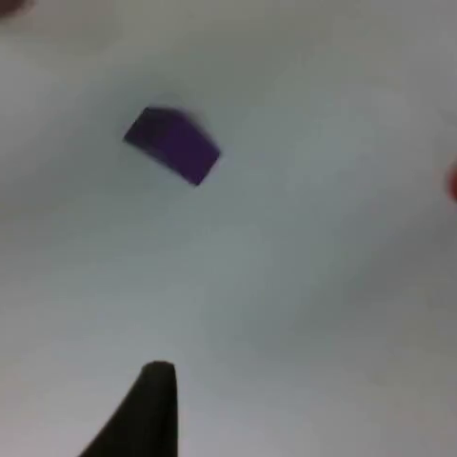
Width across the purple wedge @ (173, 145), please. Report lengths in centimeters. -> I'd put it at 3.3 cm.
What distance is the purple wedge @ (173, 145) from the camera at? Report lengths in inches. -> 13.7 in.
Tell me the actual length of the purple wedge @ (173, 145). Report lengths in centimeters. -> About 5.8 cm, I think.
